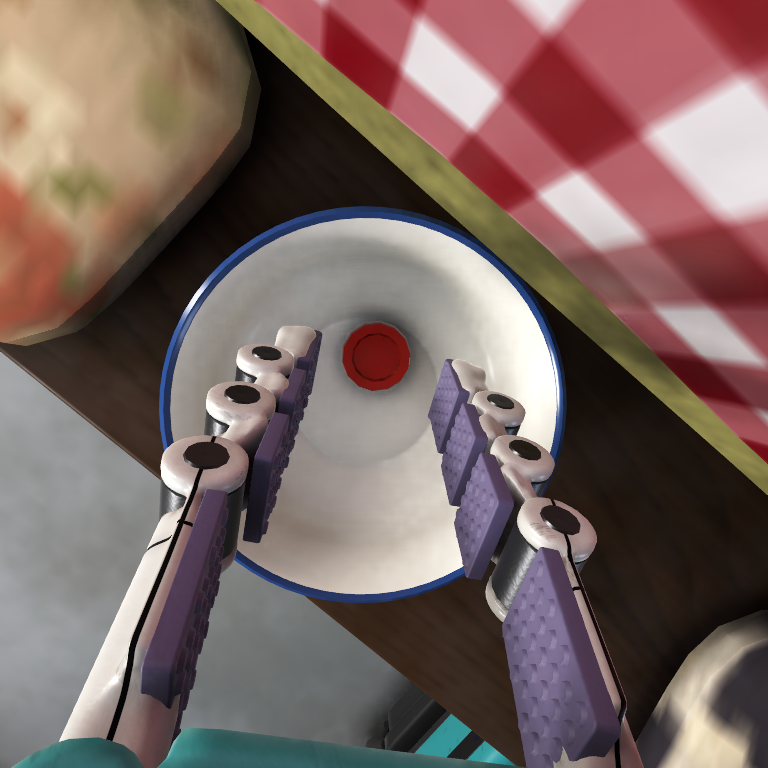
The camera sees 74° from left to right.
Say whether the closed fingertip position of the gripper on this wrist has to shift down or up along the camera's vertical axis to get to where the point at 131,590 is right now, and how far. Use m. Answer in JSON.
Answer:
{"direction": "down", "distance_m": 0.024}

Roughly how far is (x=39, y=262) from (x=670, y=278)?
19.1 centimetres

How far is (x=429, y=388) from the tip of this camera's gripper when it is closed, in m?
0.09

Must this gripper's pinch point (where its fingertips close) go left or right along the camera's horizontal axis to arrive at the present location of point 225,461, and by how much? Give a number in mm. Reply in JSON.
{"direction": "left", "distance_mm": 26}

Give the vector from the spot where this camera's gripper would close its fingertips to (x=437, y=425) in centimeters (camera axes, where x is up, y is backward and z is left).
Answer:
(-0.7, -0.7, -1.9)

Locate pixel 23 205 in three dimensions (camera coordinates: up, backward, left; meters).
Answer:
(0.059, -0.166, 0.119)

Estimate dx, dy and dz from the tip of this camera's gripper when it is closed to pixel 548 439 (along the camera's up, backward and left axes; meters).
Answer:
(-0.016, -0.046, -0.066)

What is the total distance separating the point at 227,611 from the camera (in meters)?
0.74

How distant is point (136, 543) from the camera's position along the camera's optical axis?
0.72 metres

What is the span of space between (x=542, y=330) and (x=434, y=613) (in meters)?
0.17

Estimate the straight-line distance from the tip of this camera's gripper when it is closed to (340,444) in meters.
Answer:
0.09

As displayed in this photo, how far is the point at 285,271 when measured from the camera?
201 millimetres

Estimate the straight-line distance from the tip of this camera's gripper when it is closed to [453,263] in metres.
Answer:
0.07

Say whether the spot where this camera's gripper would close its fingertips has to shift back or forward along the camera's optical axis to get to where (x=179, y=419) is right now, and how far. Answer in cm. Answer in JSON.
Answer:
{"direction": "forward", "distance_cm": 3.6}

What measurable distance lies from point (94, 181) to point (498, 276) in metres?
0.14

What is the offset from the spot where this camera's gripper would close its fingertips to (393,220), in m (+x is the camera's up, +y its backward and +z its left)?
(0.062, -0.025, -0.005)

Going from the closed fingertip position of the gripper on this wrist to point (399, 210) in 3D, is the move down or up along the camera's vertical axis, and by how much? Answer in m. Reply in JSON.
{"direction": "up", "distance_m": 0.065}

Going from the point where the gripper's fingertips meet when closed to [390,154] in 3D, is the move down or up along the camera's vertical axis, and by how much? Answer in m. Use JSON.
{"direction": "up", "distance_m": 0.082}

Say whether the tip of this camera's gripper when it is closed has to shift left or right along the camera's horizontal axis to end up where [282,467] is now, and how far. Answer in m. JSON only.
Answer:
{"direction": "left", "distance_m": 0.021}

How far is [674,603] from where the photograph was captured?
27.5 centimetres
